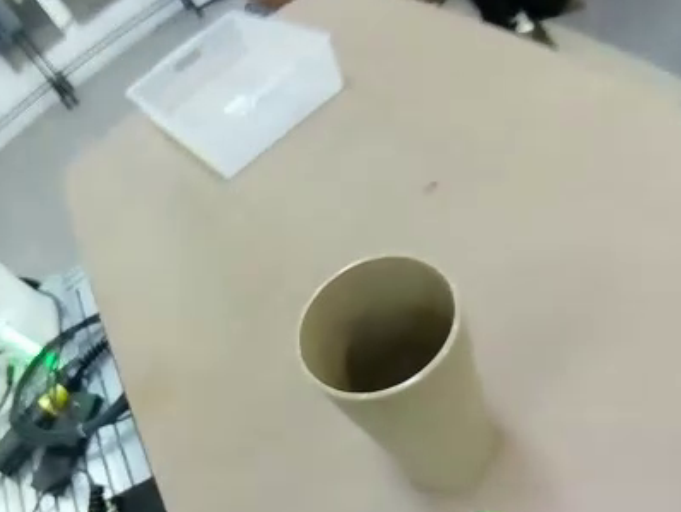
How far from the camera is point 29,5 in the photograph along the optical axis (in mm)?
3299

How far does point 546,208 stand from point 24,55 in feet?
12.614

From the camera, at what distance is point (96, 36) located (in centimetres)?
363.6

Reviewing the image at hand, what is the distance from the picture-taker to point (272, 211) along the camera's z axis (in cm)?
65.3

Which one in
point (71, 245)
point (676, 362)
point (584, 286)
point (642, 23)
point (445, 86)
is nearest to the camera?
point (676, 362)

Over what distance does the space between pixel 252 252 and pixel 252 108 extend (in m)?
0.178

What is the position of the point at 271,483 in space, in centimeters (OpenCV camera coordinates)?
(-5.1, 17.0, 44.2)

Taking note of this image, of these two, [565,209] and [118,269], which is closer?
[565,209]

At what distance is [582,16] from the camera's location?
211.8 cm

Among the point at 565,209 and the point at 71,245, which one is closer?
the point at 565,209

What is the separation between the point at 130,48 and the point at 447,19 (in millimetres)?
3499

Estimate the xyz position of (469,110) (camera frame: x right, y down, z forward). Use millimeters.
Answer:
(137, -155, 639)

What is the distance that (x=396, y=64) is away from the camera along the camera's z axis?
2.466 ft

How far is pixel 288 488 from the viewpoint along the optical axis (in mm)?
433

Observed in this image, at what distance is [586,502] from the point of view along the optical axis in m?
0.347

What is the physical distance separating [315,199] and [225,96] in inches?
12.88

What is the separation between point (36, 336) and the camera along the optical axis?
2.842 feet

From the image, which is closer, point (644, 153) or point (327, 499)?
point (327, 499)

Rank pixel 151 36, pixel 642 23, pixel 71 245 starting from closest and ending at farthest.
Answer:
1. pixel 642 23
2. pixel 71 245
3. pixel 151 36

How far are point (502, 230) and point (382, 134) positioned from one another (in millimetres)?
205

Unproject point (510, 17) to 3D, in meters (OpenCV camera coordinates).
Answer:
(0.603, -0.845, 2.033)

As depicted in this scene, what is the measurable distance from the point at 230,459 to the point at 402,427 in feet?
0.713

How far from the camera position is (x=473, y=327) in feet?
1.532
